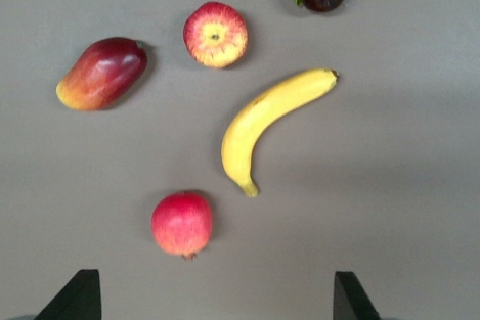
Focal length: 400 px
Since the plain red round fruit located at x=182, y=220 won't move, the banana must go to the left in the image to meet it.
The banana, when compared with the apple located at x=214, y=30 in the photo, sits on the right.
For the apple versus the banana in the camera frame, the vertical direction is up.
